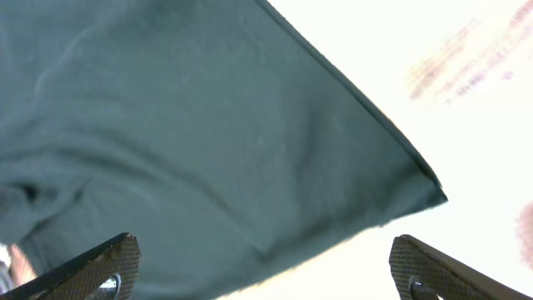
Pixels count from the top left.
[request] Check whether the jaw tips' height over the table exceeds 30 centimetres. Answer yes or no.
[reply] no
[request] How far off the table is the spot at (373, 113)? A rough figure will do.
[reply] 0 centimetres
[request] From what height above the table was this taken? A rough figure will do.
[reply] 18 centimetres
